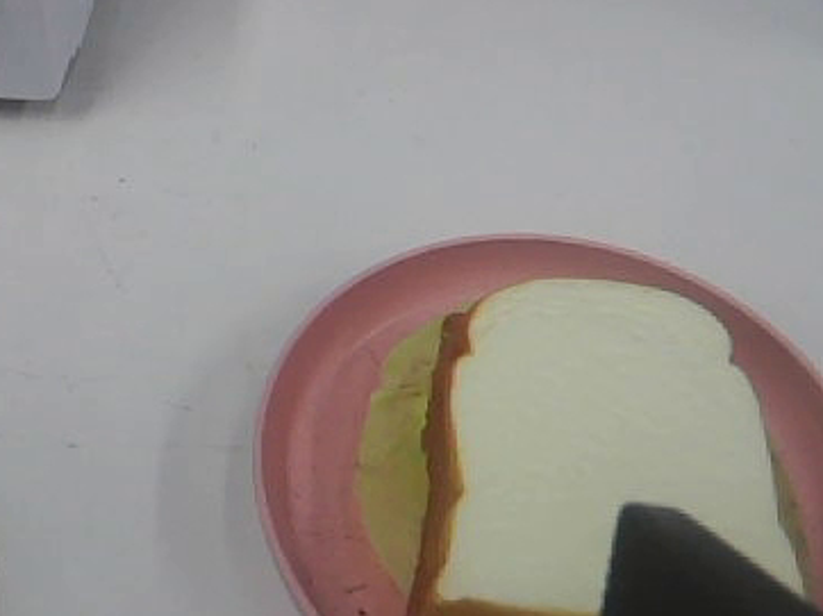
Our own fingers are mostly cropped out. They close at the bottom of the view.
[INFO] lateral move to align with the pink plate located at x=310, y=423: right by 0.010 m
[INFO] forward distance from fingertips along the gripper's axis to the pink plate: 0.273 m
